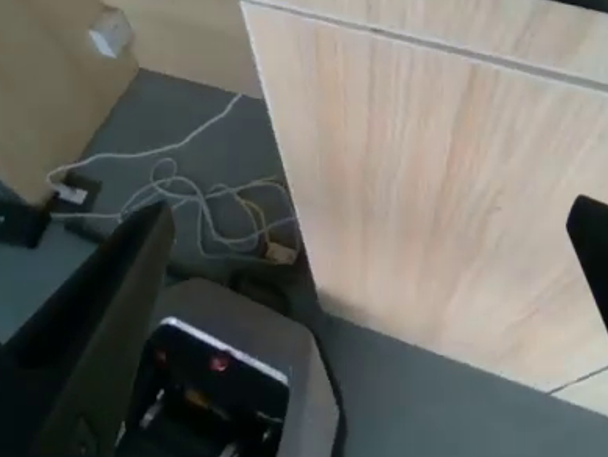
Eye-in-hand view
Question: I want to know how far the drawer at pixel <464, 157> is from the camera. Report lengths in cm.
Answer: 40.6cm

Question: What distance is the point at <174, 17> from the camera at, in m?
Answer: 1.172m

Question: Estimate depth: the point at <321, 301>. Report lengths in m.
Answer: 0.971m

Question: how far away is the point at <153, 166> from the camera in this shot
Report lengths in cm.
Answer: 129.8cm

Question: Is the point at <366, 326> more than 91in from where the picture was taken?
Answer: no

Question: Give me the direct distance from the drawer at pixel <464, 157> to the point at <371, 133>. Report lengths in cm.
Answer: 7.8cm

